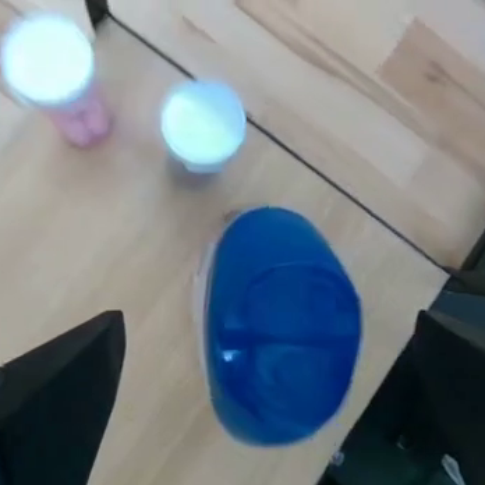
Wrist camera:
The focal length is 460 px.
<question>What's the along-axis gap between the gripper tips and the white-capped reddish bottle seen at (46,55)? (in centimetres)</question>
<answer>4.8</answer>
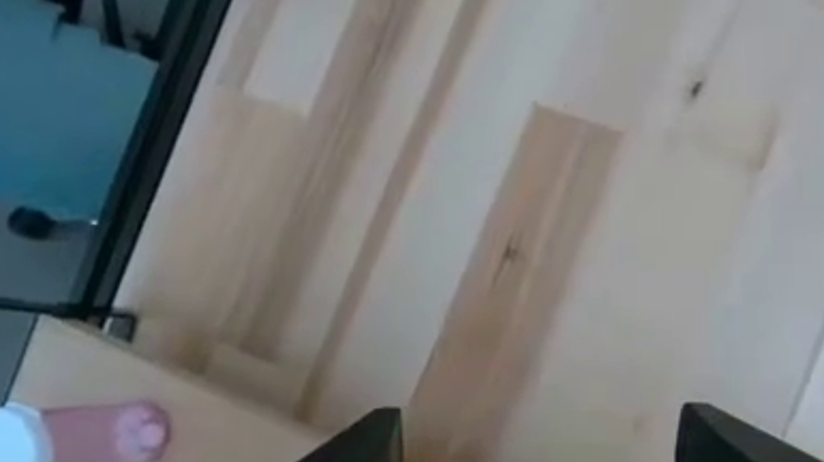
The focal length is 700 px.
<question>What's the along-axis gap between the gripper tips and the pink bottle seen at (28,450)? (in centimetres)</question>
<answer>6.8</answer>
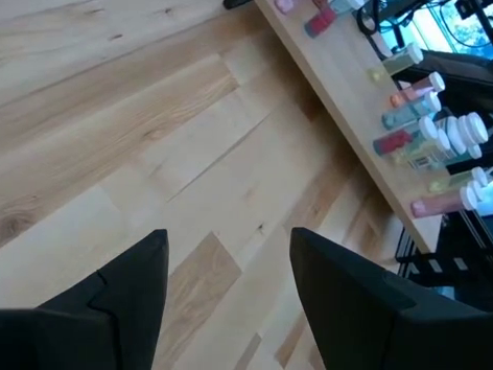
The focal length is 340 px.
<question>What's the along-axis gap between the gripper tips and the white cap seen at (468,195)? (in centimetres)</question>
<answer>25.6</answer>
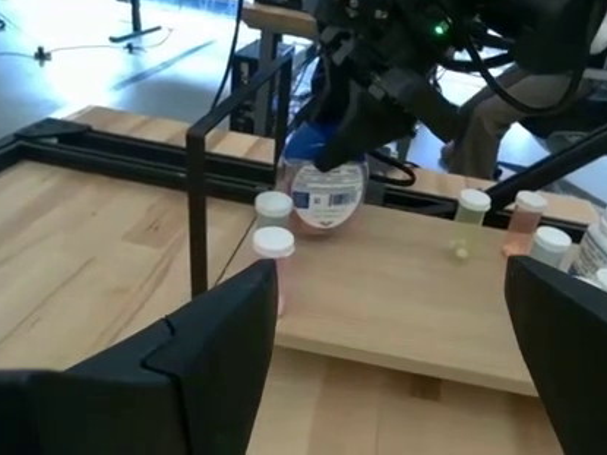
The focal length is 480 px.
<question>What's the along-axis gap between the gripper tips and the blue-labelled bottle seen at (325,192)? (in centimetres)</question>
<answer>26.1</answer>
